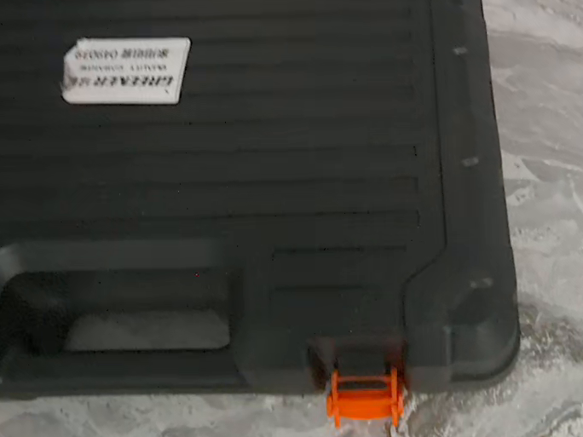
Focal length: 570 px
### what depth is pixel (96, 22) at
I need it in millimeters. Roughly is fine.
Maybe 344 millimetres.

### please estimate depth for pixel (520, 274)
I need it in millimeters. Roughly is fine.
About 311 millimetres.

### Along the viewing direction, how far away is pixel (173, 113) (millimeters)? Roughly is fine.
About 305 millimetres.

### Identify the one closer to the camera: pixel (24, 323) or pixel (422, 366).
The closer one is pixel (422, 366).

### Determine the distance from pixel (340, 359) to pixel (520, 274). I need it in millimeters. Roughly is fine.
Estimated: 124 millimetres.

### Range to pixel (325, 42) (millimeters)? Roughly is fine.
It's about 309 millimetres away.

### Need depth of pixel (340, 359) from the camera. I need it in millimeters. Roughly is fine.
Roughly 259 millimetres.

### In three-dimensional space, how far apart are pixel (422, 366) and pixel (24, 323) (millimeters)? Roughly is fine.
My estimate is 193 millimetres.

